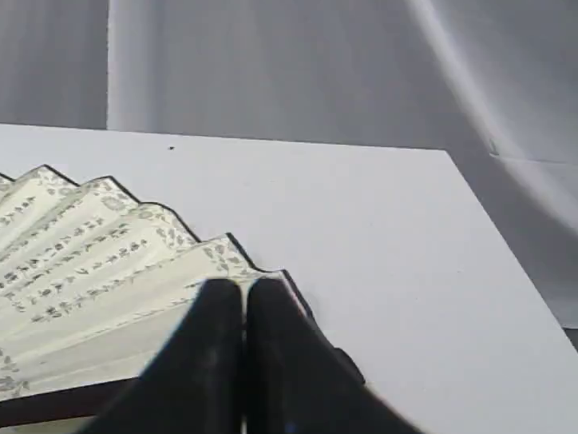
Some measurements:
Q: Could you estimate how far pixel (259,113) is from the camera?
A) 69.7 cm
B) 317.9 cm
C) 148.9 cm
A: C
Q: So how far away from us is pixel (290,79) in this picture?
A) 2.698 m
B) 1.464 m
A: B
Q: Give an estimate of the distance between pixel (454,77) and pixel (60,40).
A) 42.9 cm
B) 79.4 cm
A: B
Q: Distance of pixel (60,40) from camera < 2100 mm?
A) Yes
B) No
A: A
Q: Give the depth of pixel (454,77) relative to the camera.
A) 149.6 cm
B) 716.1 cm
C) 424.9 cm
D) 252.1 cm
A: A
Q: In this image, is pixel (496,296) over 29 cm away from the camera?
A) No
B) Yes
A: B
